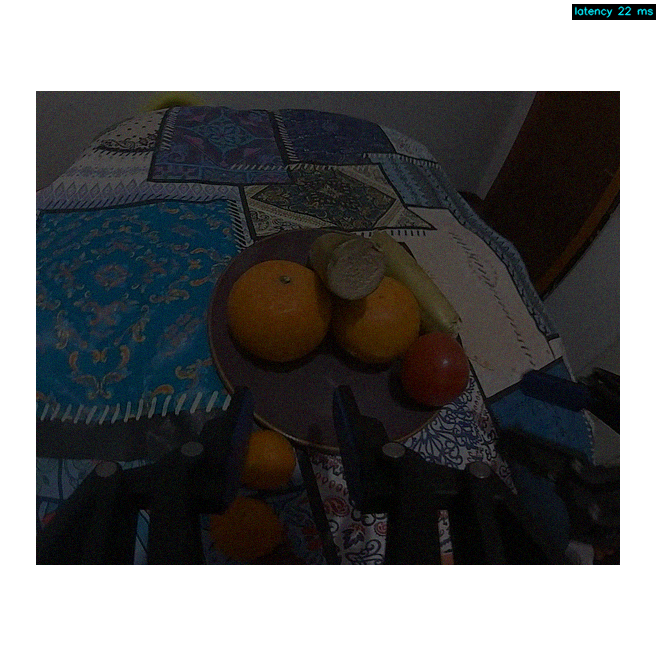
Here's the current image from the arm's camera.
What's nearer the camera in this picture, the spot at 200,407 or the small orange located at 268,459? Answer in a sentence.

When the spot at 200,407 and the small orange located at 268,459 are compared by distance to the camera, the closer is the small orange located at 268,459.

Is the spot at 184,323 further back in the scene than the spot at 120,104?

No.

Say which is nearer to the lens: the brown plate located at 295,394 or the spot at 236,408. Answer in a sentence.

For the brown plate located at 295,394 versus the spot at 236,408, closer to the camera is the spot at 236,408.

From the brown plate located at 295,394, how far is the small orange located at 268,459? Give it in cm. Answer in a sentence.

The segment joining the brown plate located at 295,394 and the small orange located at 268,459 has a length of 5.7 centimetres.

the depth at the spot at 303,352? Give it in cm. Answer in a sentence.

From the look of it, the spot at 303,352 is 18.0 centimetres from the camera.

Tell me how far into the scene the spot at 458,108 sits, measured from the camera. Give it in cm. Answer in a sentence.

The depth of the spot at 458,108 is 122.9 centimetres.

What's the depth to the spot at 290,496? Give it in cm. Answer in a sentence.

The spot at 290,496 has a depth from the camera of 15.3 centimetres.

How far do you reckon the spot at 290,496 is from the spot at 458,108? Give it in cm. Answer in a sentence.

Taking depth into account, the spot at 290,496 and the spot at 458,108 are 191.9 centimetres apart.

